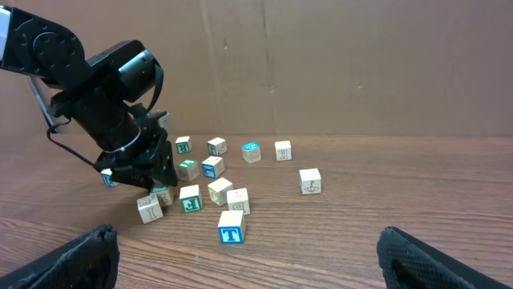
The real width of the pale cube at (309, 175) is roughly 3.2 centimetres.
The pale cube at (309, 175) sits 41.0 centimetres from the camera.
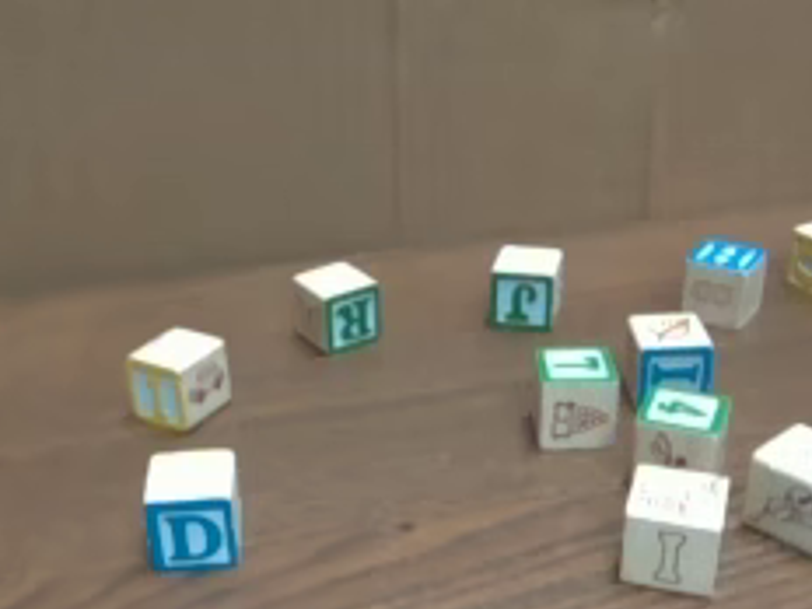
The pale cube at (677, 502) sits 36.9 centimetres from the camera.
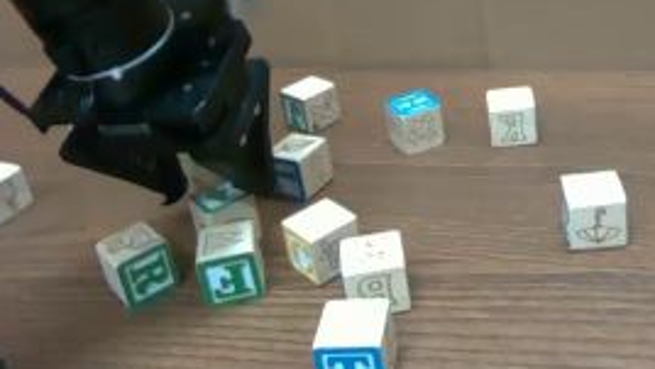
The pale cube at (590, 191) sits 41.1 centimetres from the camera.
